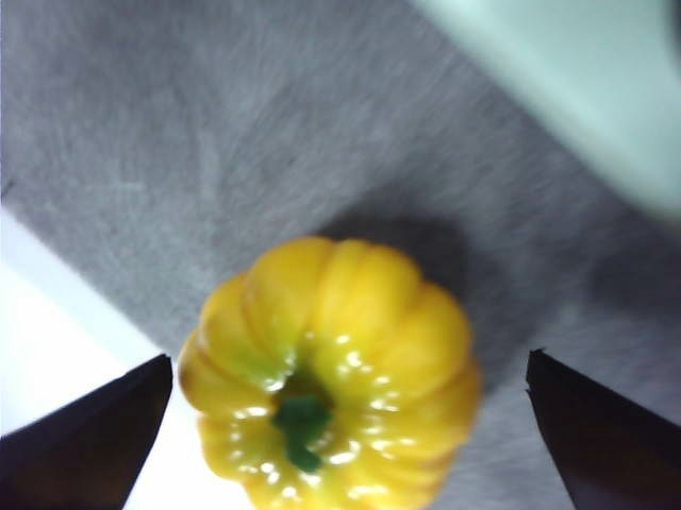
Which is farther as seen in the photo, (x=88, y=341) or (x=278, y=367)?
(x=88, y=341)

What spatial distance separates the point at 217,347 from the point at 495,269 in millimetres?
87

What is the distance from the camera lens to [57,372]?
7.65 inches

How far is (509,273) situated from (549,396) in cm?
5.0

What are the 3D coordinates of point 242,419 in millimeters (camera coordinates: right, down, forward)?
(-27, 41, 120)

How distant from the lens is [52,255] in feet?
0.60

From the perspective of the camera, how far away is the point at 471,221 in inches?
5.89

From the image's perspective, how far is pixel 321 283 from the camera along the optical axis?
0.381 feet

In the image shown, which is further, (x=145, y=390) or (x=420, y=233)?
(x=420, y=233)

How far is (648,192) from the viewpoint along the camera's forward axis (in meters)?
0.14

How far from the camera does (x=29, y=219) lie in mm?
181

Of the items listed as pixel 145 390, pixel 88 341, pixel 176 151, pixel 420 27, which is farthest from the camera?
pixel 88 341

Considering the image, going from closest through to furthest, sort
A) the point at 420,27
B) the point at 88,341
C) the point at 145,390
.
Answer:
the point at 145,390, the point at 420,27, the point at 88,341

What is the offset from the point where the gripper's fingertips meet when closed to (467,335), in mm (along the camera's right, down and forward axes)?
(30, -9, 1)

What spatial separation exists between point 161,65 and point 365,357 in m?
0.12

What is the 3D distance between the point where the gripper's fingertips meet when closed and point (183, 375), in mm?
45

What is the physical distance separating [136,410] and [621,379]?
13.9 centimetres

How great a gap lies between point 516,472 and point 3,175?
0.700ft

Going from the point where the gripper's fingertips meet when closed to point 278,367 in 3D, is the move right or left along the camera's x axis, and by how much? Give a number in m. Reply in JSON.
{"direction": "left", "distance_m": 0.018}

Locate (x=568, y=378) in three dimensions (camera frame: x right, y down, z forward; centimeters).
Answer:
(4.7, 2.7, 10.4)

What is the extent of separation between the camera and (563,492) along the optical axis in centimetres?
16.3

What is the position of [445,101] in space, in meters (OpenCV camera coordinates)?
(0.029, -0.045, 0.143)

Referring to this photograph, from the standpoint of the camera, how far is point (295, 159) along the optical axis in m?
0.16

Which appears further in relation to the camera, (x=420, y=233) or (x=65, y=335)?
(x=65, y=335)

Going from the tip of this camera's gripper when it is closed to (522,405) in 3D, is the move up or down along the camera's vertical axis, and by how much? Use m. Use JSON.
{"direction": "down", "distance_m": 0.021}

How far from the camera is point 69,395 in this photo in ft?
0.64

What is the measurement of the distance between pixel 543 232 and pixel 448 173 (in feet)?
0.11
